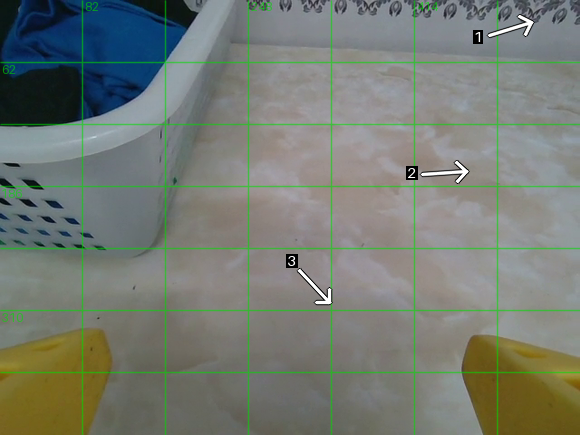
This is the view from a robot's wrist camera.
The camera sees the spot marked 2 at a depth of 26.0 cm.
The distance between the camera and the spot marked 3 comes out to 18.3 cm.
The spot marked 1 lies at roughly 38.8 cm from the camera.
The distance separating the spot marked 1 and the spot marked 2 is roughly 26.2 cm.
